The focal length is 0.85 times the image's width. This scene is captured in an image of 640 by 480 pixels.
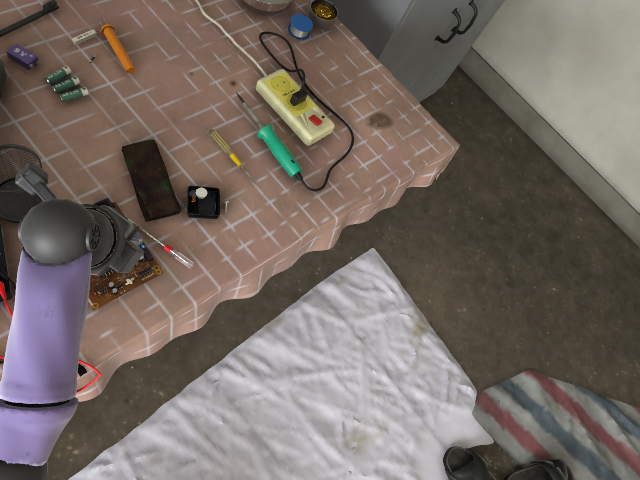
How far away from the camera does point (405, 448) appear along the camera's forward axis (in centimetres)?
163.7

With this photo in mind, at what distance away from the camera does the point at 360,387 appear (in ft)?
5.484

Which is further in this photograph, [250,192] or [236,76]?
[236,76]

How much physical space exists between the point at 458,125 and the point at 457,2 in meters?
0.775

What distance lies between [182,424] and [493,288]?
119.3cm

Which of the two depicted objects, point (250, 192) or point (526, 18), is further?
point (526, 18)

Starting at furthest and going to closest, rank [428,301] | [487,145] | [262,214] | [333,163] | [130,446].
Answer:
[487,145] > [428,301] > [130,446] > [333,163] > [262,214]

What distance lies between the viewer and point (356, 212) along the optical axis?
1.105m

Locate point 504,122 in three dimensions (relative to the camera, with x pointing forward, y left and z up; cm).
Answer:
(244.4, -82.9, 52.8)

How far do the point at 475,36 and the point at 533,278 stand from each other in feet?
3.128

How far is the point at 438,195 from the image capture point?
6.995 ft

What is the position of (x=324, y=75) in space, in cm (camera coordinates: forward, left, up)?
(119.5, -1.0, 36.1)

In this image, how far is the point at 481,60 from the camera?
2.424 m

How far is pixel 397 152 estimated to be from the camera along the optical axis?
3.806 feet

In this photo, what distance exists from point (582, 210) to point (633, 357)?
2.098 ft

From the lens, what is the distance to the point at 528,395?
1853 mm

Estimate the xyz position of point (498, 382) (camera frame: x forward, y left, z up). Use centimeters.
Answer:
(184.4, -60.5, -48.3)

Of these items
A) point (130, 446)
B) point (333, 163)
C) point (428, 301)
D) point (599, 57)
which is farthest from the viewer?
point (599, 57)

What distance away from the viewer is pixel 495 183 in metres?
2.257

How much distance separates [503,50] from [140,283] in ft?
6.652

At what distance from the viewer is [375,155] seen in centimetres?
113.8

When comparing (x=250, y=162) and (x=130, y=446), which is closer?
(x=250, y=162)

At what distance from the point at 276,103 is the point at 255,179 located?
175 mm
